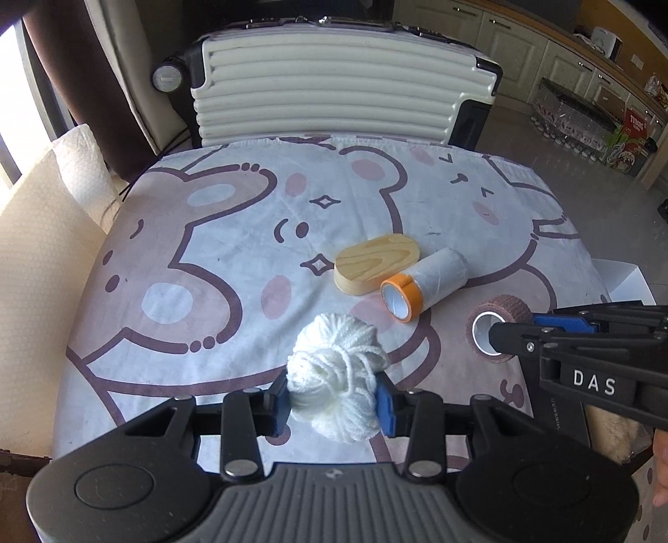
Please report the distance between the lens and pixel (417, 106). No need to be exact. Approximately 41 centimetres
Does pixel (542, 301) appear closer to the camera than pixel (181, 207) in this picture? Yes
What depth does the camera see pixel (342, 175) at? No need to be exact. Approximately 40 centimetres
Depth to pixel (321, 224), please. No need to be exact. Approximately 35 centimetres
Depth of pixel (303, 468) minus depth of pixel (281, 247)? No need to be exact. Approximately -27 centimetres
